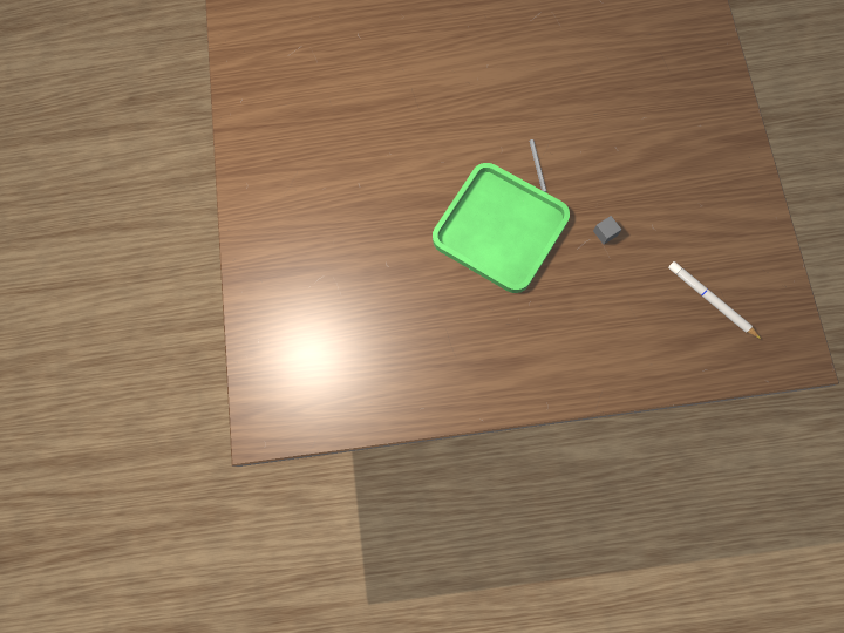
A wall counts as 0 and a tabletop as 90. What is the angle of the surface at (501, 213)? 90°
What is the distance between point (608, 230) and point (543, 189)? 11 centimeters
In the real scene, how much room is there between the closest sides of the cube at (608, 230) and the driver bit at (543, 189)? 9 centimeters
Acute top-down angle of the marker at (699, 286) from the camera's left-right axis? 45°
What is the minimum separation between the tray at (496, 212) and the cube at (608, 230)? 4 centimeters
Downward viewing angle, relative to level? 75°
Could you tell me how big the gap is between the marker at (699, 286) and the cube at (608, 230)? 8 centimeters
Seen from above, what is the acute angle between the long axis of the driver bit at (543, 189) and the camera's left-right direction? 79°
